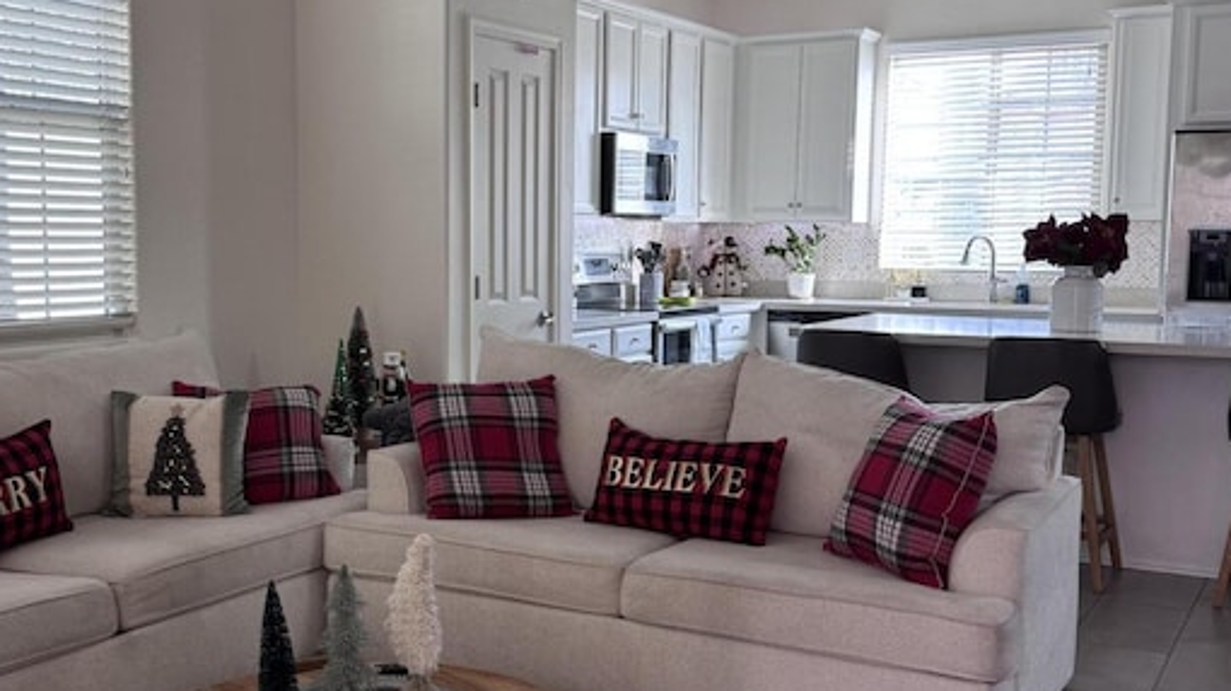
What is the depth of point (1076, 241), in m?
5.160
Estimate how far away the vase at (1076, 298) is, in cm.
535.5
